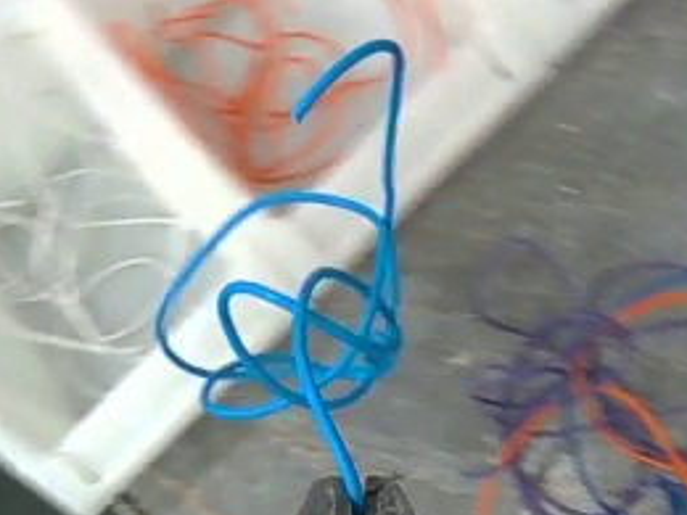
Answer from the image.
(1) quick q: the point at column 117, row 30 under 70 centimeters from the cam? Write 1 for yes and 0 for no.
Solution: 1
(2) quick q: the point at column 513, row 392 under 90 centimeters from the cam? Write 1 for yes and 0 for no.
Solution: 1
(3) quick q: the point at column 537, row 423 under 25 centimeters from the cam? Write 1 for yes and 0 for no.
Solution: 0
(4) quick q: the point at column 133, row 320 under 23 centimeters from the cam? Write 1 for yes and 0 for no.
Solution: 0
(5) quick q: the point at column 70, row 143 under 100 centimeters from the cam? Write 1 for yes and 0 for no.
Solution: 1
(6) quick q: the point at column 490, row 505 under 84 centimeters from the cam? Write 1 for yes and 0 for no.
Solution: 1
